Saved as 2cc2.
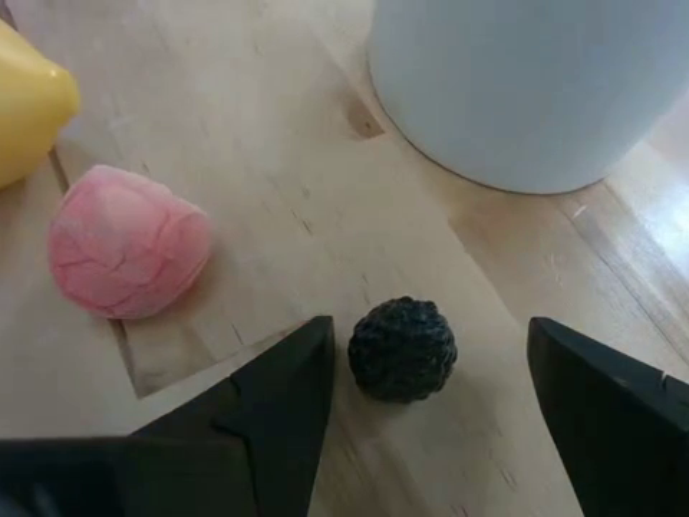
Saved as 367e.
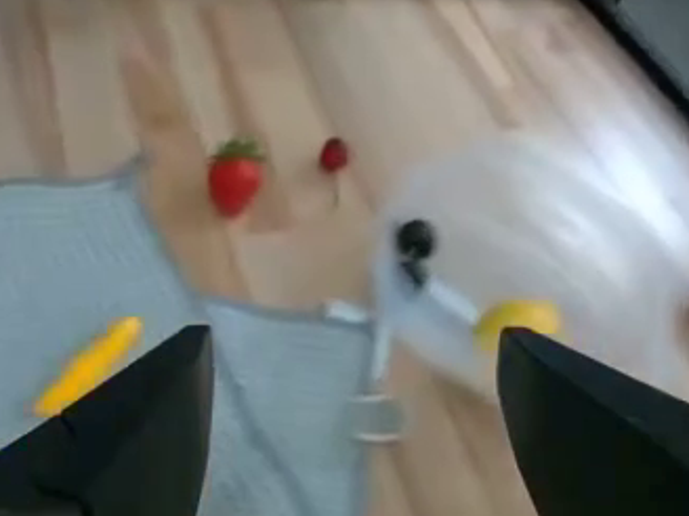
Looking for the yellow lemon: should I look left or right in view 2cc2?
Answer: left
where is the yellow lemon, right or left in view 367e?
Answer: right
